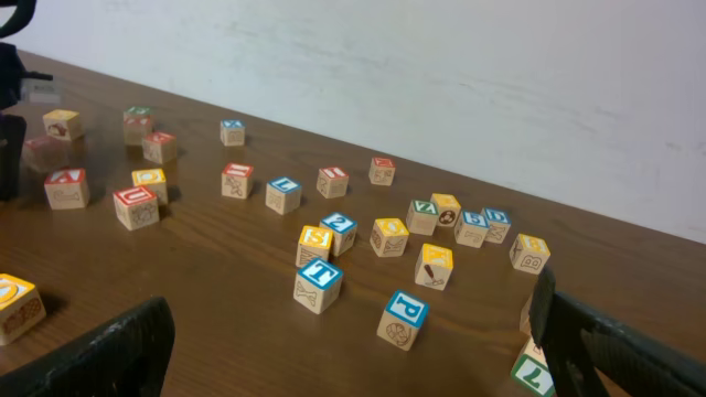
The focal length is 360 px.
Question: The cube at pixel <64, 183> sits on which side of the fingers, left or right?
Answer: Left.

Question: how far the pale block at pixel <320, 276> from gripper fingers
Answer: 21 cm.

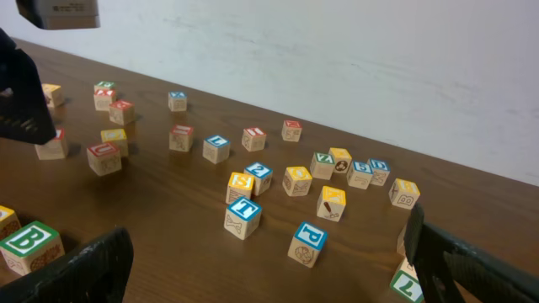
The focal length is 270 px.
Question: The cube at pixel <244, 210> sits on which side of the fingers, left or right?
Answer: Left.

Question: how far the pale block at pixel <298, 178> from gripper fingers
Answer: 28 cm.

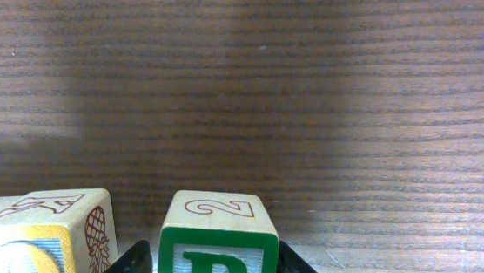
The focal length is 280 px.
Question: The cube at pixel <23, 249> sits on which side of the fingers, left or right?
Answer: Left.

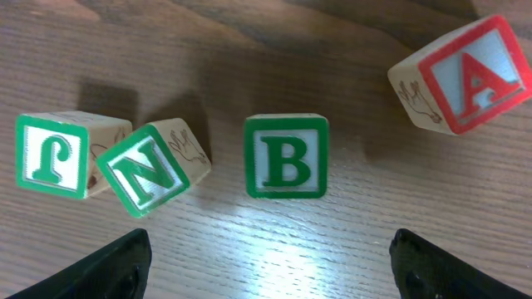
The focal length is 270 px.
Question: The cube at pixel <152, 166> sits on which side of the fingers, left or right?
Answer: Left.

